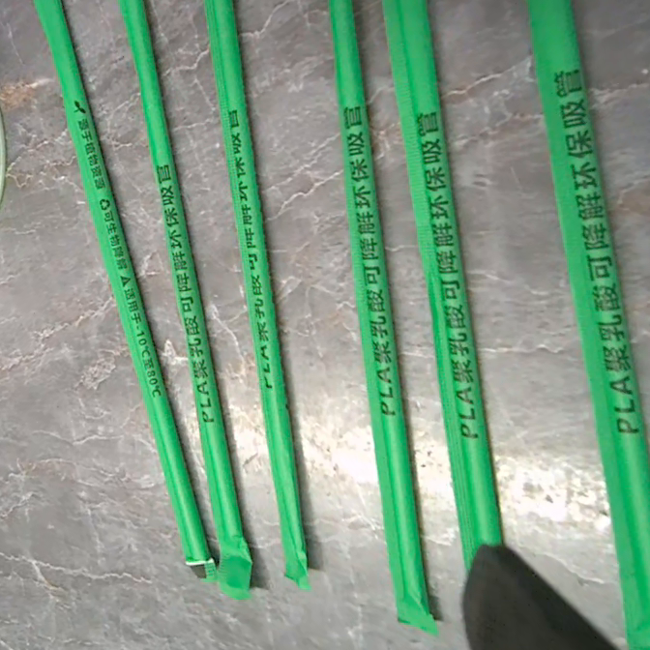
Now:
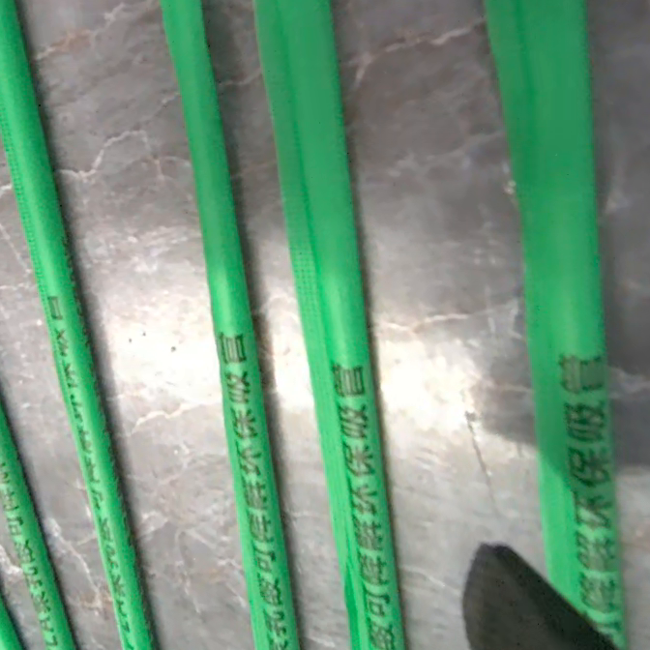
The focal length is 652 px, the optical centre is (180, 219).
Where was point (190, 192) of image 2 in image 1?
[326, 29]
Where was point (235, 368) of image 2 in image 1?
[354, 129]
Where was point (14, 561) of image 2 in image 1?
[179, 351]
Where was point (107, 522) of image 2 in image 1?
[256, 285]
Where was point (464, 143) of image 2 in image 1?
out of view
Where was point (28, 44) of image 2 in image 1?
out of view
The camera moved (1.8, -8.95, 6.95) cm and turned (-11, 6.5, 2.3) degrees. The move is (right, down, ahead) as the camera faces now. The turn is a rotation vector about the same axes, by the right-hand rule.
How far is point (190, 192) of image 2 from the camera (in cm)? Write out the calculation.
Same point in image 1: (326, 29)
Lens distortion: small, but non-square pixels can throw off triangulation
Depth by eye ≈ 12.3 cm
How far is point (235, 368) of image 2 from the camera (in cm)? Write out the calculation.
Same point in image 1: (354, 129)
Lens distortion: small, but non-square pixels can throw off triangulation
Depth by eye ≈ 12.2 cm
